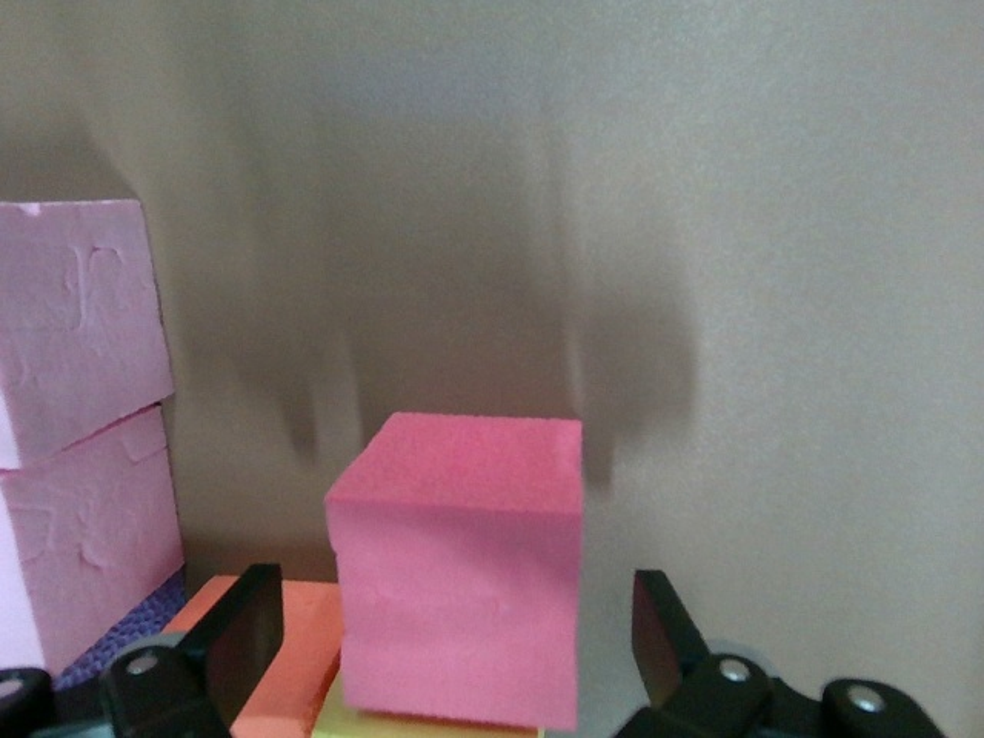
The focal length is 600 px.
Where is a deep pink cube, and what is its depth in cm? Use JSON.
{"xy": [458, 574], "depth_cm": 13.5}
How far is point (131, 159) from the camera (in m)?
0.178
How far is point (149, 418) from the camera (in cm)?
19.5
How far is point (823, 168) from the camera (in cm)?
15.5
